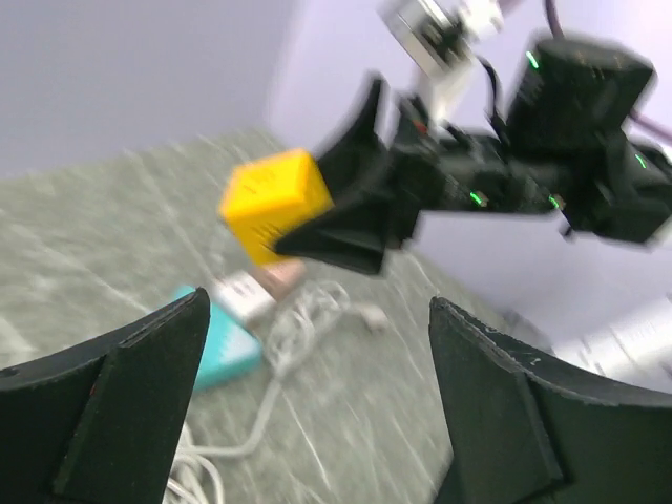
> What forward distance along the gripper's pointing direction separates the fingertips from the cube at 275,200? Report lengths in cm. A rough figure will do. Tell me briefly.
12 centimetres ahead.
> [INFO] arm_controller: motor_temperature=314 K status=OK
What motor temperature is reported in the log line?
The reported motor temperature is 314 K.
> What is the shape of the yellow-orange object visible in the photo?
Roughly a cube
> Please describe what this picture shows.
A black robotic gripper holds a yellow-orange block above a grey surface on which a teal object, smaller blocks and a white cable are lying, with two dark gripper fingers in the foreground.
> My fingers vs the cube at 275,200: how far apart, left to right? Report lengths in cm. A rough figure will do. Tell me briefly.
My estimate is 3 centimetres left.
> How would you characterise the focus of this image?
Soft and blurry beyond the foreground
